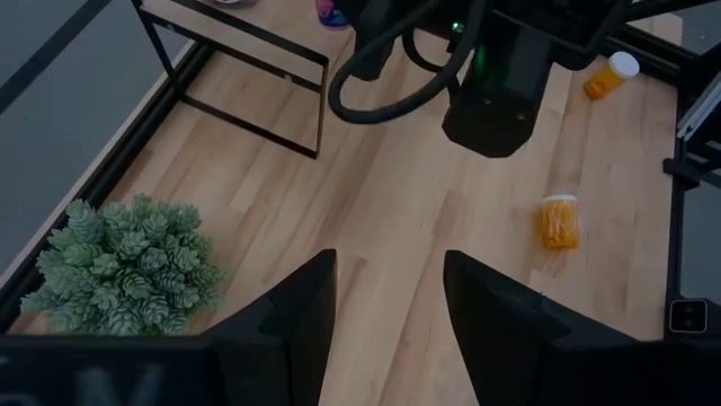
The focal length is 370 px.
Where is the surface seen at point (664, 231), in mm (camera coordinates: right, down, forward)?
(453, 38, 543)

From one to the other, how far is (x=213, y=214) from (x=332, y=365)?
0.745ft

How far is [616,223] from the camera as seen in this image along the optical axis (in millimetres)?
535

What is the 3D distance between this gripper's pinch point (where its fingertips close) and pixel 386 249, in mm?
358

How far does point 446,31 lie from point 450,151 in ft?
0.867

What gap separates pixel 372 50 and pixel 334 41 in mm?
148

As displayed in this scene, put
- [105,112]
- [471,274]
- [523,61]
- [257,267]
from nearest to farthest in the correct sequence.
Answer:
[471,274] < [523,61] < [257,267] < [105,112]

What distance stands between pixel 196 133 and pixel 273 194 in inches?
5.20

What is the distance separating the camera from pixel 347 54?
15.92 inches

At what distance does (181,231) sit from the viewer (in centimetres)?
33.4

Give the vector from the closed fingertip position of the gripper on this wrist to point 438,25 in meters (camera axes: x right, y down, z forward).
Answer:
(0.048, -0.158, 0.168)

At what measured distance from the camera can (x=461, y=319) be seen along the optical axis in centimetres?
9.3

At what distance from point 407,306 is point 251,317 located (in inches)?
15.69

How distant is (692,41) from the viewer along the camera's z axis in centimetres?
68.1

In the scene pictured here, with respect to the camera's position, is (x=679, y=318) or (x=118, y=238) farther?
(x=679, y=318)

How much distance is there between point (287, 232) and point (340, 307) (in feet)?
0.363

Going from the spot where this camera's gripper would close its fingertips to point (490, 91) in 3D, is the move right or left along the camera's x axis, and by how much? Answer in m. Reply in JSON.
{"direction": "right", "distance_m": 0.071}

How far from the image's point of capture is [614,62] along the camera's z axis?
559mm

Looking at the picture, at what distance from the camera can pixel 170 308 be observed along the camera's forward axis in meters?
0.303

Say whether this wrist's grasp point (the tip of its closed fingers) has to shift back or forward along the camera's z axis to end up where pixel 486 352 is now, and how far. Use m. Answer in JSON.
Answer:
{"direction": "back", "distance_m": 0.029}

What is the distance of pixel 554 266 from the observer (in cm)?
49.5

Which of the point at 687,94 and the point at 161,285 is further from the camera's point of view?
the point at 687,94

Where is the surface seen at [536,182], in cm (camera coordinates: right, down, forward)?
(25.7, -3.6, 53.7)

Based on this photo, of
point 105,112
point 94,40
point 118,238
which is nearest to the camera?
point 118,238

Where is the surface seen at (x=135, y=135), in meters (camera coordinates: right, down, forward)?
(-0.277, -0.086, 0.441)

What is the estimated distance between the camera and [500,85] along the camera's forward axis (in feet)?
0.746

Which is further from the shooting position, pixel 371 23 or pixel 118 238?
pixel 118 238
